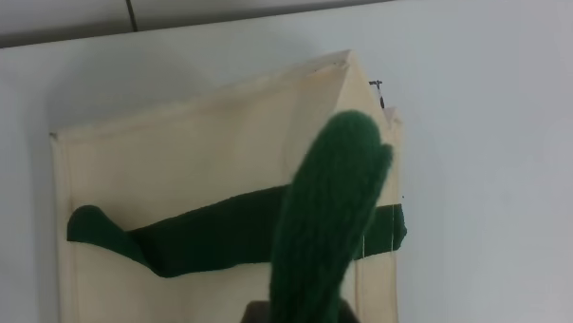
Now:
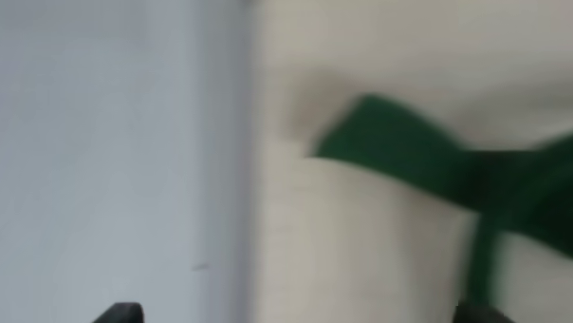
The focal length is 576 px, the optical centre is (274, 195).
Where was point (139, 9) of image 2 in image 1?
[6, 180]
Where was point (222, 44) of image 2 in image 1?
[53, 191]
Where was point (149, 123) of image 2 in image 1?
[13, 239]
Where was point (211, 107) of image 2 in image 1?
[48, 225]
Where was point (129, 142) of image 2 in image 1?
[2, 251]
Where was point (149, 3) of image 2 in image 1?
[11, 177]
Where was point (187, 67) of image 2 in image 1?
[34, 206]
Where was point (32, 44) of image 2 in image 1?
out of view
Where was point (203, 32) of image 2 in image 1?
[42, 187]
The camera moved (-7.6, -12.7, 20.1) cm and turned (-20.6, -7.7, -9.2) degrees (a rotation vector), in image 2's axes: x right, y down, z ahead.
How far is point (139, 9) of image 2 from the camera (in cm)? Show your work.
In image 1: (6, 180)
Lens distortion: small
Without the rotation = (6, 180) rotated by (20.6, 7.7, 9.2) degrees = (99, -71)
Disparity in y = -71 − 9 = -80 px
Pixels from centre = -71 − 195 = -266 px
Depth = (focal length × move down − pixels from centre × move ahead) / disparity = (576 × (-12.7) − (-266) × 20.1) / (-80) = (-7315.2 − (-5346.6)) / (-80) = -1968.6 / (-80) = 24.6 cm
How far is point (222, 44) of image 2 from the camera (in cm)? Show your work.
In image 1: (53, 191)
Lens distortion: small
Without the rotation = (53, 191) rotated by (20.6, 7.7, 9.2) degrees = (145, -52)
Disparity in y = -52 − 44 = -96 px
Pixels from centre = -52 − 195 = -247 px
Depth = (focal length × move down − pixels from centre × move ahead) / disparity = (576 × (-12.7) − (-247) × 20.1) / (-96) = (-7315.2 − (-4964.7)) / (-96) = -2350.5 / (-96) = 24.5 cm
